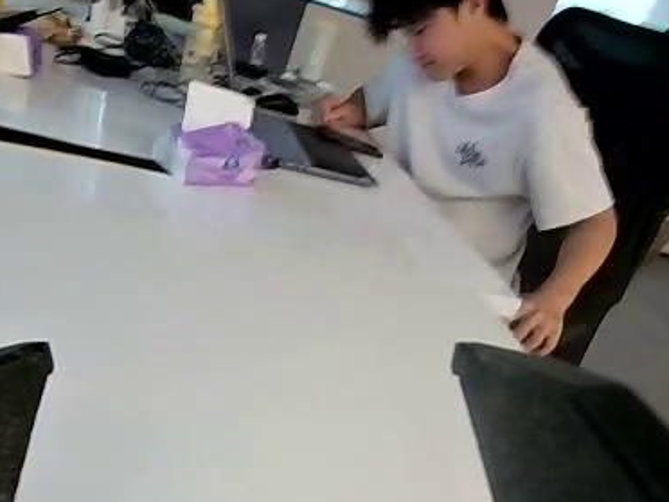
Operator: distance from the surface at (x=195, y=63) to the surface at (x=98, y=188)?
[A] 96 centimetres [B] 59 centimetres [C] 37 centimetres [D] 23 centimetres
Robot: [B]
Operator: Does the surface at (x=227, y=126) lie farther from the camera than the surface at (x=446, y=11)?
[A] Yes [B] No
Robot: [B]
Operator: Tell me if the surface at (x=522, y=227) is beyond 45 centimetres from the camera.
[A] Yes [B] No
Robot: [A]
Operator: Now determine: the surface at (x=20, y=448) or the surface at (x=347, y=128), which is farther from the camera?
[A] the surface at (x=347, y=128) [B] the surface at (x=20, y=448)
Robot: [A]
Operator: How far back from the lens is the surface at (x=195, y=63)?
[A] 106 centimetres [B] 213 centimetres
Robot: [A]
